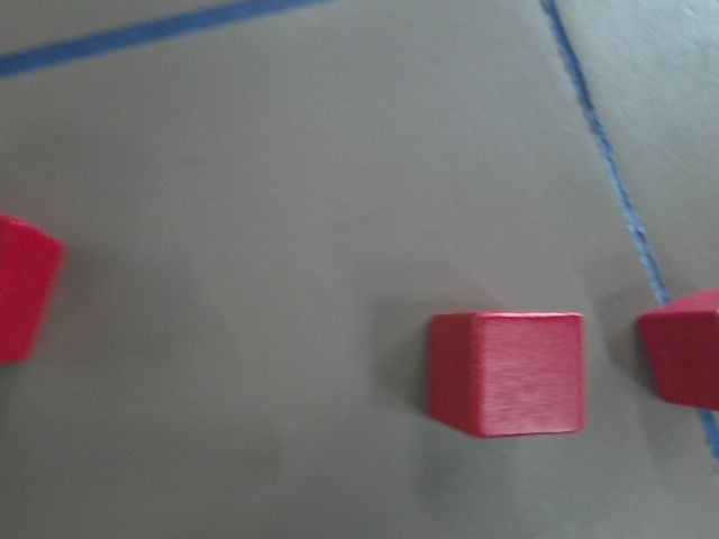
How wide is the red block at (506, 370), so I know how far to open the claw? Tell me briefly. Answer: About 6.7 cm, judging by the image.
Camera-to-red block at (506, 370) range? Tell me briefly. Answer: 21.1 cm, roughly.
